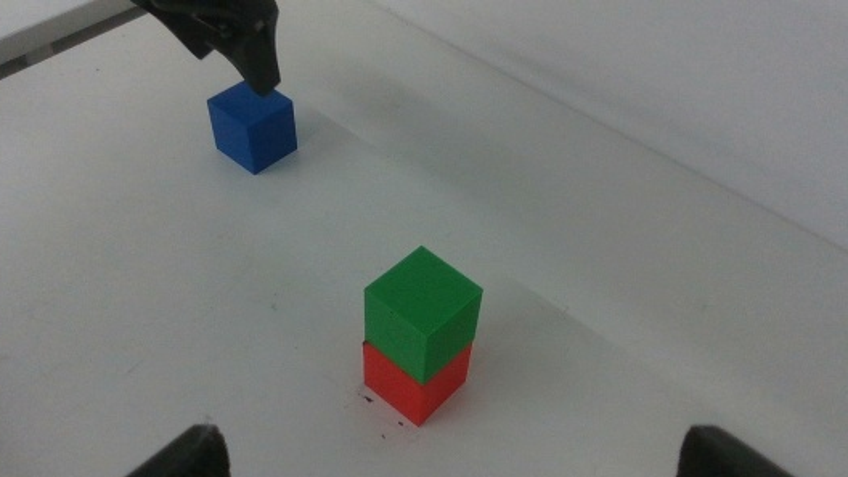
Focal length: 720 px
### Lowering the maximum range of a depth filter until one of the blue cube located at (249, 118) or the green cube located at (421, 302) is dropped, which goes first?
the blue cube

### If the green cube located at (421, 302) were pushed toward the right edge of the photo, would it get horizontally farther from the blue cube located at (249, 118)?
yes

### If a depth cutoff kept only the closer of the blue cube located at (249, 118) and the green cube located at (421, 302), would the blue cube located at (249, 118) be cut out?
yes

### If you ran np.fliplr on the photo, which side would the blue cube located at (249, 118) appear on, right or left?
right

